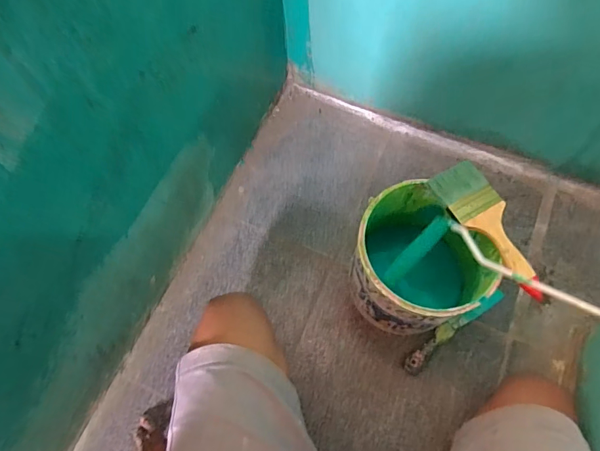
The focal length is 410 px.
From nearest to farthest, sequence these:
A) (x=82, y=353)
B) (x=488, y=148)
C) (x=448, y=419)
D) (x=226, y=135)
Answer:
(x=82, y=353)
(x=448, y=419)
(x=226, y=135)
(x=488, y=148)

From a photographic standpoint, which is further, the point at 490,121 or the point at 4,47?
the point at 490,121

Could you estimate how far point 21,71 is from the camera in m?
0.316

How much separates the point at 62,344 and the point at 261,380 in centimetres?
24.1

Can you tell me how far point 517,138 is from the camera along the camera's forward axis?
71.1 cm

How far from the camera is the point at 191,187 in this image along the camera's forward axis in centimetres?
63.8

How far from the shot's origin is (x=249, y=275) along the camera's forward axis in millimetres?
709

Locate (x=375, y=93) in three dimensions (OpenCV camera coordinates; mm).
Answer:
(144, -250, 787)

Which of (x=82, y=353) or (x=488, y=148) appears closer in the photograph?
(x=82, y=353)

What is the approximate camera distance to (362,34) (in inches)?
26.83

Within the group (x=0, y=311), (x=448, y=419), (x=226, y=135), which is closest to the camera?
(x=0, y=311)

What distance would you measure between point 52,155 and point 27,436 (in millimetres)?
351

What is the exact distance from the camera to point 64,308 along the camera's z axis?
46.7 centimetres

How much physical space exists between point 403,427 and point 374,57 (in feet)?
1.949

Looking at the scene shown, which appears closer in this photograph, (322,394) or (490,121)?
(322,394)

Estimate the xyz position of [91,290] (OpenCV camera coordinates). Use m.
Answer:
(-0.253, 0.079, 0.502)

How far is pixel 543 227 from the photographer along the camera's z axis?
0.734 metres

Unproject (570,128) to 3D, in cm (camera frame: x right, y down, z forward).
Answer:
(42.7, -15.3, 65.5)

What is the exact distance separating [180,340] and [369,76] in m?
0.564

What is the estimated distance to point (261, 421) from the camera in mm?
437

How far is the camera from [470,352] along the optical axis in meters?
0.652

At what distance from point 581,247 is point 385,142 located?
0.389m

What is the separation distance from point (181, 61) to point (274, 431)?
42.9 centimetres
